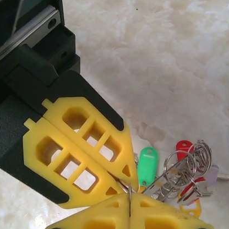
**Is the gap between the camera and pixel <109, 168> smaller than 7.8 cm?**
no

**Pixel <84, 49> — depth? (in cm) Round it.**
42 cm

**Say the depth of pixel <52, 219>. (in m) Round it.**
0.27 m

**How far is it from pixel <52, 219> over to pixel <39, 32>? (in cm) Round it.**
23 cm

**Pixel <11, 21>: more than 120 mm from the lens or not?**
no

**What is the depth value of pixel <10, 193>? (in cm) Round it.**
30 cm

